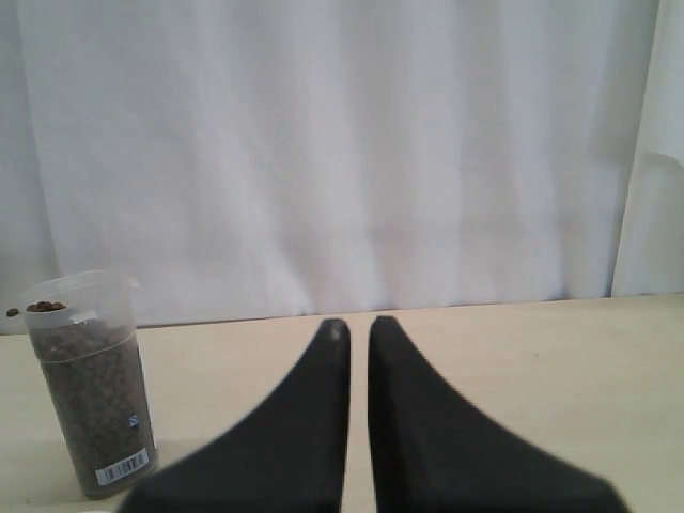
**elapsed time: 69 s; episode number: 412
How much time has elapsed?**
69 seconds

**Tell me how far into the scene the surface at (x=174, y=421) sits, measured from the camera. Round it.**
52 cm

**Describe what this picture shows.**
Two dark gripper fingers reach over a light wooden table with a clear container of brown pellets on the left and a white curtain behind.

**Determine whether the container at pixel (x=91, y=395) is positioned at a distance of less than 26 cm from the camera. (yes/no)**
no

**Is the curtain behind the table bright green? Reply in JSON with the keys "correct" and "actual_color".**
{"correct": false, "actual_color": "white"}

